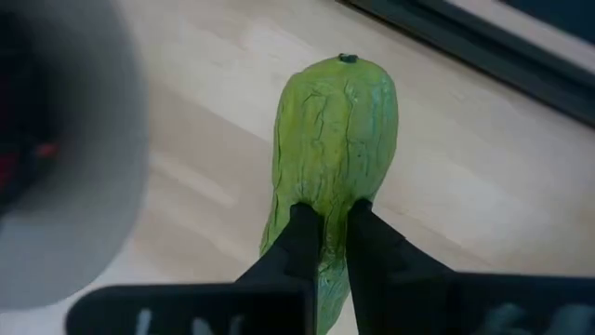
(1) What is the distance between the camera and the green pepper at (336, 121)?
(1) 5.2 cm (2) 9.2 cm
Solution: (2)
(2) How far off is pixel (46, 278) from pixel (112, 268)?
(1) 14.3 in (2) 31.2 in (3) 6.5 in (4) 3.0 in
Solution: (4)
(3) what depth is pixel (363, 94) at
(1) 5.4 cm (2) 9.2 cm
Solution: (2)
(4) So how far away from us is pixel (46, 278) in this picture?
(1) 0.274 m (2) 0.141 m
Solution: (1)
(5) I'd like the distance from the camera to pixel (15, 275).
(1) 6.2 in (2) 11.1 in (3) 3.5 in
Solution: (2)
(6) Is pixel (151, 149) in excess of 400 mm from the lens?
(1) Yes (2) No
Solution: (2)
